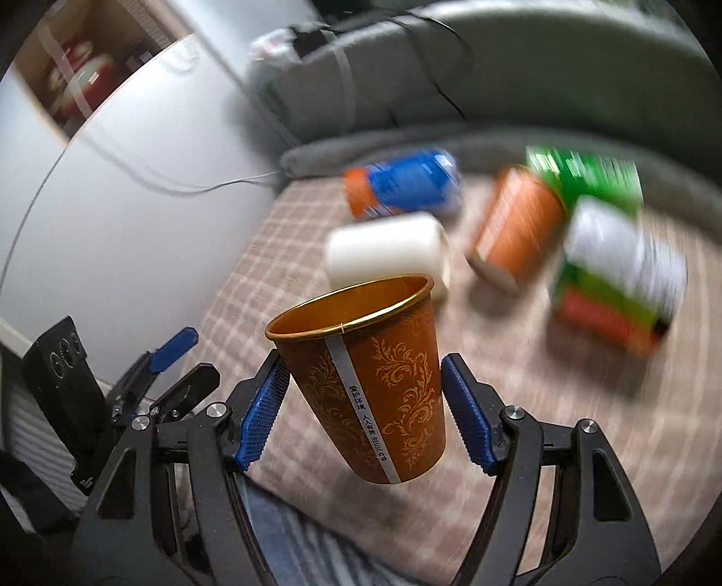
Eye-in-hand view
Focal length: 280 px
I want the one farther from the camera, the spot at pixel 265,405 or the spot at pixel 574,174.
spot at pixel 574,174

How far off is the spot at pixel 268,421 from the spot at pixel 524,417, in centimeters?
8.5

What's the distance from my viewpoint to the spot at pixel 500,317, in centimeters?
21.1

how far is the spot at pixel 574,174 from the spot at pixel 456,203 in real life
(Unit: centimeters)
12.1

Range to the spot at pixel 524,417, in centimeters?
6.6

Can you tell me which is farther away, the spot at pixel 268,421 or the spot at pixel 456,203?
spot at pixel 456,203

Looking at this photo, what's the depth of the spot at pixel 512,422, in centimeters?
6.5

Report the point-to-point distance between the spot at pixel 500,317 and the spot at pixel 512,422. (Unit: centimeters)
16.2

